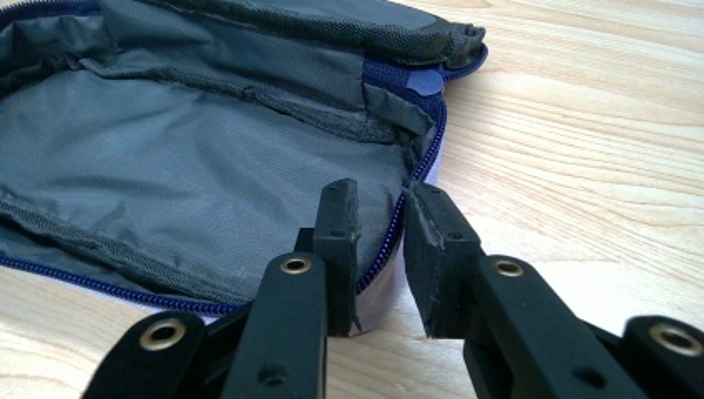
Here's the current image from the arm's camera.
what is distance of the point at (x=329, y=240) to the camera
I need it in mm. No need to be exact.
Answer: 74mm
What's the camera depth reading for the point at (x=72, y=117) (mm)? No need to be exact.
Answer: 176mm
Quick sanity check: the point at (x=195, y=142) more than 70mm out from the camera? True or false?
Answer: true
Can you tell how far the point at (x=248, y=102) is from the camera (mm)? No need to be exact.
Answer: 178mm
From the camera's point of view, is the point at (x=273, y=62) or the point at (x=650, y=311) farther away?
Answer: the point at (x=273, y=62)
